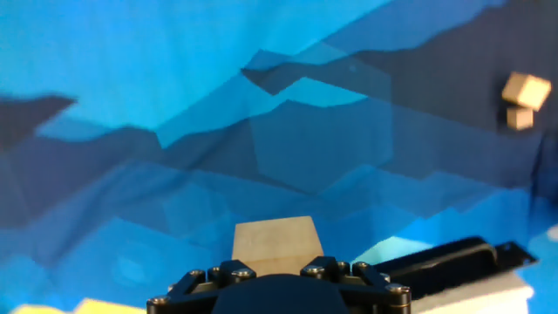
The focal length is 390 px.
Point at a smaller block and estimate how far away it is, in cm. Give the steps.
Pixel: (520, 114)
Edges: (520, 107), (520, 129)
Span in the image = 129 − 107 = 22 px
Actual span ≈ 2.6 cm
Depth = focal length × actual span / span in the image = 390 × 2.6 / 22 = 46.1 cm
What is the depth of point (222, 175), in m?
0.487
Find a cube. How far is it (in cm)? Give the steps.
Pixel: (526, 92)
Edges: (521, 106), (531, 76)
Span in the image = √((531 − 521)² + (106 − 76)²) = 32 px
Actual span ≈ 3.4 cm
Depth = focal length × actual span / span in the image = 390 × 3.4 / 32 = 41.4 cm
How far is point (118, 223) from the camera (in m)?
0.500
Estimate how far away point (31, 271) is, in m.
0.514
